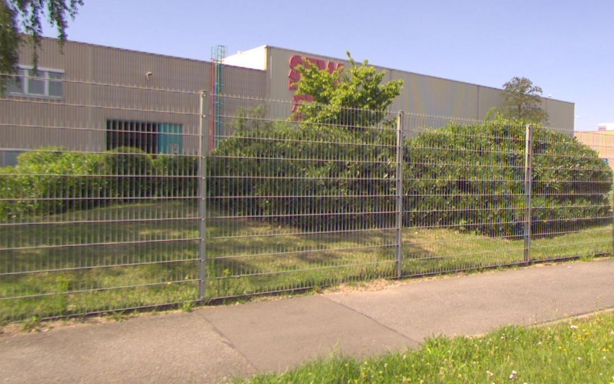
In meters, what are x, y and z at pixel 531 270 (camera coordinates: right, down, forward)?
(3.31, 1.12, 7.94)

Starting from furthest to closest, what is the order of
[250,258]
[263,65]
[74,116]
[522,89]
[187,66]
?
[522,89]
[263,65]
[187,66]
[74,116]
[250,258]

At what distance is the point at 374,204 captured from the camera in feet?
30.9

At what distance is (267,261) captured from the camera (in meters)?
7.39

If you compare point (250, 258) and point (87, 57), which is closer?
point (250, 258)

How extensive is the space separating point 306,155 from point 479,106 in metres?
62.6

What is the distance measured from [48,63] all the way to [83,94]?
2941mm

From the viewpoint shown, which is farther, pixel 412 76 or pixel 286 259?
pixel 412 76

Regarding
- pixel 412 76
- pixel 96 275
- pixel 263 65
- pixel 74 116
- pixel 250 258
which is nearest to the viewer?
pixel 96 275

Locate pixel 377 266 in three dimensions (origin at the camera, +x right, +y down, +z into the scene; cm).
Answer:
(95, 95, 735)

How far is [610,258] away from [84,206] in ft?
29.6

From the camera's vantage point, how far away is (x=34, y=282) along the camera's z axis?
20.1 feet

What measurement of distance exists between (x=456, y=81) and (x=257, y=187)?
199ft

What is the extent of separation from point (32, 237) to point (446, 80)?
6151 centimetres

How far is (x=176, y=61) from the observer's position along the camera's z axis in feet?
151

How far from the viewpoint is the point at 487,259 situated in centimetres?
832

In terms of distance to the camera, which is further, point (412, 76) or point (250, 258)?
point (412, 76)

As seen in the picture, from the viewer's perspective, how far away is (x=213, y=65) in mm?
47582

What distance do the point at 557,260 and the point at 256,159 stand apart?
17.4 feet

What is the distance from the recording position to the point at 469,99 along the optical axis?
66740 millimetres

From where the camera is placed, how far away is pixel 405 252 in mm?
8425

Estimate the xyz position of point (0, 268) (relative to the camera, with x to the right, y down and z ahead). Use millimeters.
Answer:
(-3228, 784, 6422)

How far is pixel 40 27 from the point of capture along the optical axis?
849 cm
